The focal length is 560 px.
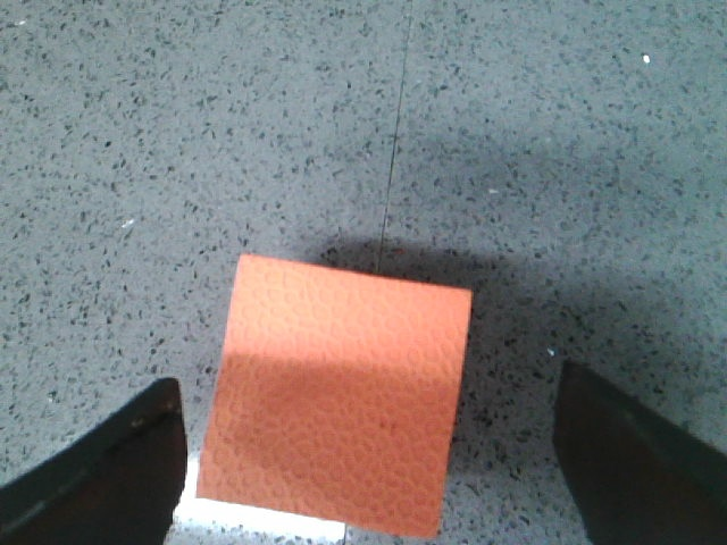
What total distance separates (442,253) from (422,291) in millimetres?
69

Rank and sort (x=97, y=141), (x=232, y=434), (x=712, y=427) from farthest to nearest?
1. (x=97, y=141)
2. (x=712, y=427)
3. (x=232, y=434)

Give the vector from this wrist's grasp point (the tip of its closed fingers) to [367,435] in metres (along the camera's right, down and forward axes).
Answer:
(-0.001, 0.010, 0.017)

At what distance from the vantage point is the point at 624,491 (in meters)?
0.089

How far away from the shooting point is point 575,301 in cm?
20.1

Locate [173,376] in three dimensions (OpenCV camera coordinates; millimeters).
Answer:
(-66, 42, 199)

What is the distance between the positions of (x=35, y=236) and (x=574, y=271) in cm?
19.8

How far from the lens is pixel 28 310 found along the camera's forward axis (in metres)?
0.205

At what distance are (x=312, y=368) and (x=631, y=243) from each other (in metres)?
0.133

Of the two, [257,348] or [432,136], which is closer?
[257,348]

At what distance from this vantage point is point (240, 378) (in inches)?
5.36

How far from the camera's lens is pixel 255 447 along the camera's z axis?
0.133 metres

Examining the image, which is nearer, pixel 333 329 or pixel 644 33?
pixel 333 329

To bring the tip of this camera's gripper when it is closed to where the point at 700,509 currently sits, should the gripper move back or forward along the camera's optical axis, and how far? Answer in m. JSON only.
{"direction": "back", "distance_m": 0.047}

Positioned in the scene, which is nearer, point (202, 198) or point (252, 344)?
point (252, 344)

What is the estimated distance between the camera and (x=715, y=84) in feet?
0.700

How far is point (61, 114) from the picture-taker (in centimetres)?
21.7

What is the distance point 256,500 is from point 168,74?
0.535 ft

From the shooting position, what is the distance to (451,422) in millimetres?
134

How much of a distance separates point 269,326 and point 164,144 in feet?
0.360

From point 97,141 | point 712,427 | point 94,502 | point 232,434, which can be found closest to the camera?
point 94,502

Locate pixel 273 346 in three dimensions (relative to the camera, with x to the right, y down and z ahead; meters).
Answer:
(-0.021, 0.022, 0.138)

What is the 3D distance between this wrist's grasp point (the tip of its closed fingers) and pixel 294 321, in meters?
0.034

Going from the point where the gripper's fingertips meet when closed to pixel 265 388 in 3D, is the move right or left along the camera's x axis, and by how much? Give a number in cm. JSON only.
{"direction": "left", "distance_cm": 2.6}

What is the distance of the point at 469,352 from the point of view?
0.199 meters

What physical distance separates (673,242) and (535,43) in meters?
0.091

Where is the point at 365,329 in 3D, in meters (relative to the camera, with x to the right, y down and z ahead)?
(0.001, 0.017, 0.138)
